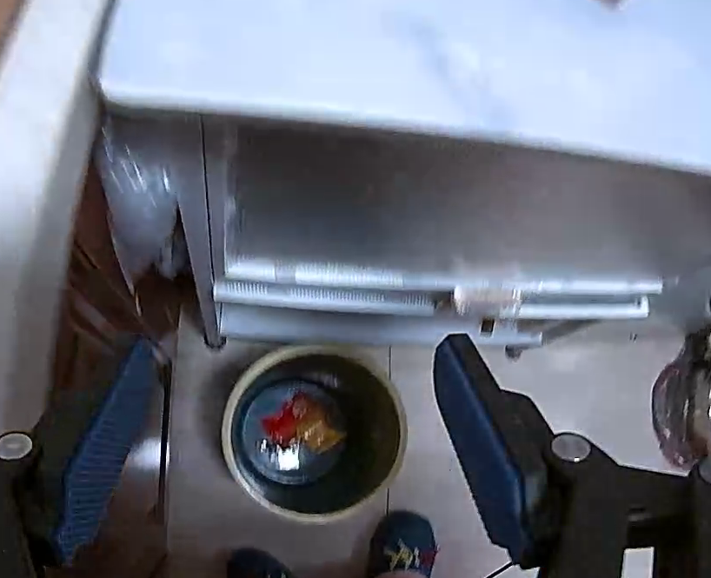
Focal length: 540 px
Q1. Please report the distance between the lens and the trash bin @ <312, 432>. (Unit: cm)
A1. approximately 86.3 centimeters

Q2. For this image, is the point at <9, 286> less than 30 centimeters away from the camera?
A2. yes

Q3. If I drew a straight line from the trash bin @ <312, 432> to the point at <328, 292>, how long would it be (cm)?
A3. approximately 41.5 centimeters

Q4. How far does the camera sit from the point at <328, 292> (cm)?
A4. approximately 52.3 centimeters

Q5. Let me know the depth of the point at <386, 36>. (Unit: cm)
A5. approximately 22.0 centimeters

